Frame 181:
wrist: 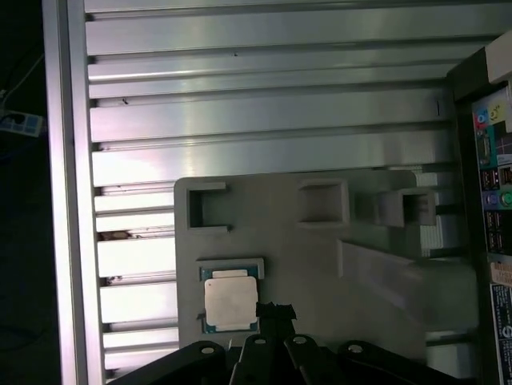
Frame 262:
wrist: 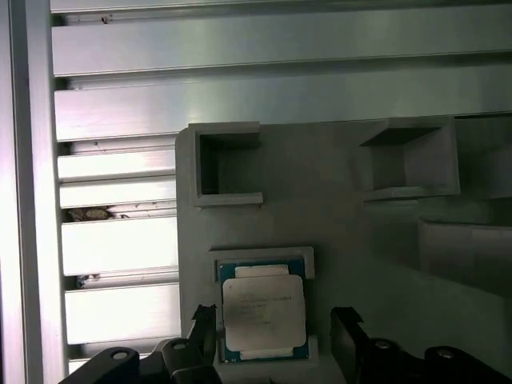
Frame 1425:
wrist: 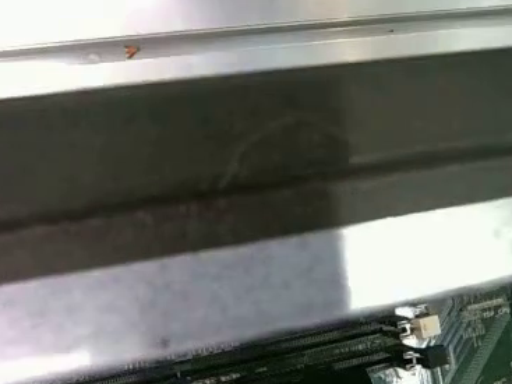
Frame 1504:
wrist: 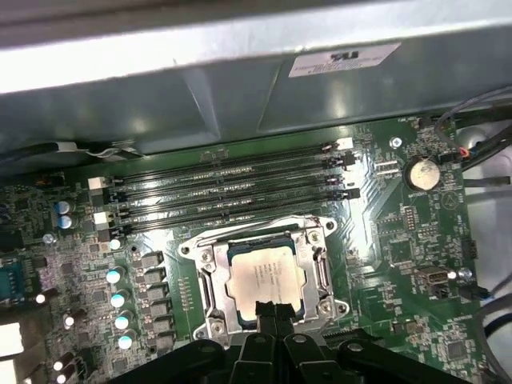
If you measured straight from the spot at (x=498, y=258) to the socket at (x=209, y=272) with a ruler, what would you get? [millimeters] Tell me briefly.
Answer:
I get 212 millimetres.
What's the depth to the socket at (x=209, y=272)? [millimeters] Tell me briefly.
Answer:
About 203 millimetres from the camera.
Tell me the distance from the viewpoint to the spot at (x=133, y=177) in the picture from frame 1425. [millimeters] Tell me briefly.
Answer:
Somewhere near 39 millimetres.
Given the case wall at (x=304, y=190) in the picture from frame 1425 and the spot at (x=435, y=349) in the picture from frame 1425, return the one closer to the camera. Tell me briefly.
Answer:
The case wall at (x=304, y=190) in the picture from frame 1425 is closer to the camera.
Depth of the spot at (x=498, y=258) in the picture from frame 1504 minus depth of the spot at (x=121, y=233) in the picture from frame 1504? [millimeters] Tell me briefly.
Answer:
Something like 43 millimetres.
